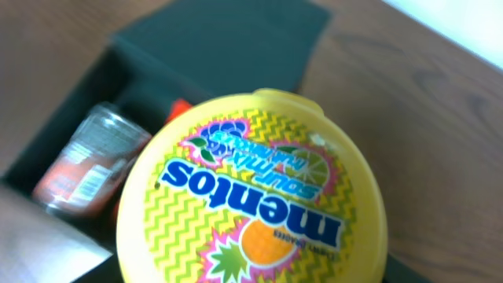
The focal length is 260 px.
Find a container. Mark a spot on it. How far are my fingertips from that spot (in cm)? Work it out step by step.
Where the fingertips would meet: at (248, 234), depth ≈ 9.5 cm
Container: at (252, 207), depth ≈ 6.2 cm
Ahead = object depth - fingertip depth = 6.2 - 9.5 = -3.3 cm
Right of the fingertips ≈ 0.1 cm
Down from the fingertips ≈ -1.8 cm
Straight-line distance = √(ahead² + right² + down²) = √((-3.3)² + 0.1² + (-1.8)²) = 3.8 cm
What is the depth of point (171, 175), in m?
0.067
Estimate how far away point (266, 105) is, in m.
0.078
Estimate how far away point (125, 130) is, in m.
0.278
